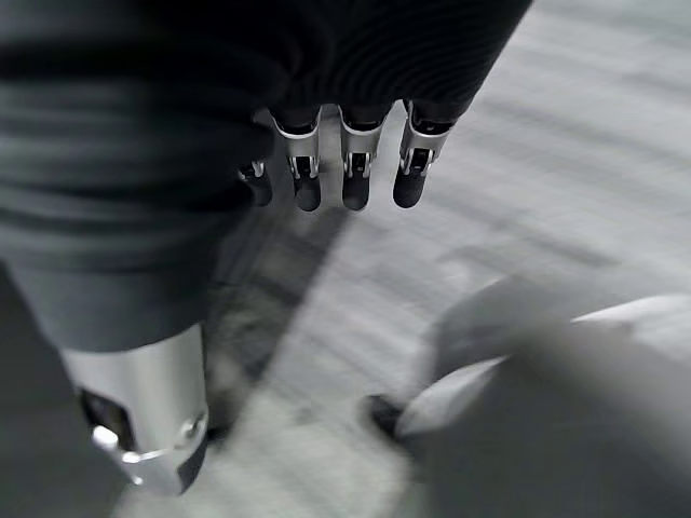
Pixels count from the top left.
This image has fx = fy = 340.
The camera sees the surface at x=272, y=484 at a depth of 64 cm.
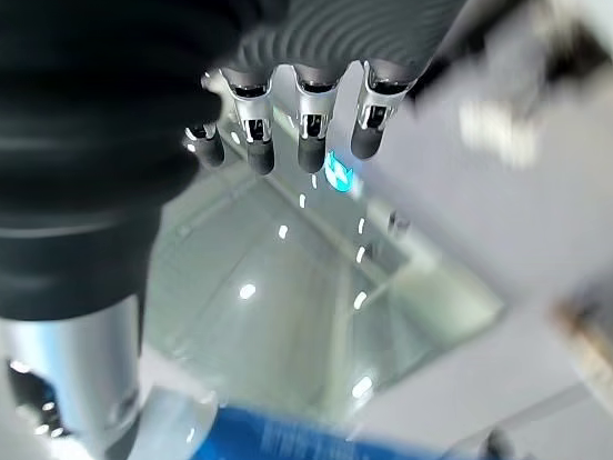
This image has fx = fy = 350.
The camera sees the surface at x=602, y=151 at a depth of 53 cm.
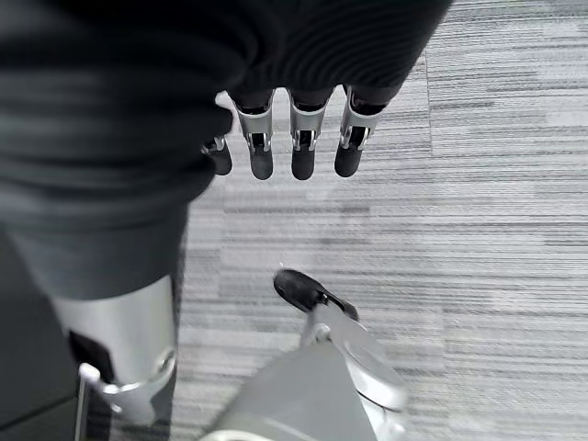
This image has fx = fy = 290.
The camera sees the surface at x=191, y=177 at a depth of 6 cm.
